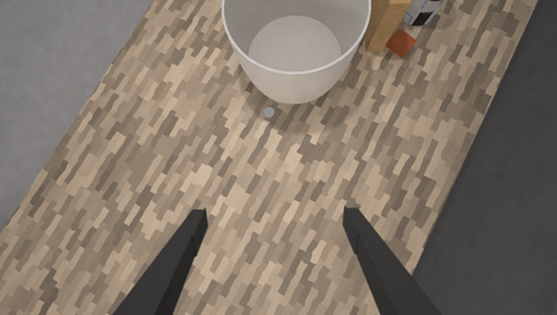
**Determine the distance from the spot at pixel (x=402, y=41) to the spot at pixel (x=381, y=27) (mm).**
91 millimetres

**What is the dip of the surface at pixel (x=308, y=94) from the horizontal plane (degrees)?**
85 degrees

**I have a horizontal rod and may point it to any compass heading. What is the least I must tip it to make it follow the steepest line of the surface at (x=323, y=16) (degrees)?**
80 degrees

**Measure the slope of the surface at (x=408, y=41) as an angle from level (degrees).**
0 degrees

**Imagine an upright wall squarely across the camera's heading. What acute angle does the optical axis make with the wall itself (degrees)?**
9 degrees

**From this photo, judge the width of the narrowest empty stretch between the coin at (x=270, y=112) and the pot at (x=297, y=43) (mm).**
18 millimetres

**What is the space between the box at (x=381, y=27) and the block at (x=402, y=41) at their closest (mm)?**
10 millimetres

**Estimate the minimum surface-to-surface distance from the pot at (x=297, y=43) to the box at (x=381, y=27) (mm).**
40 millimetres

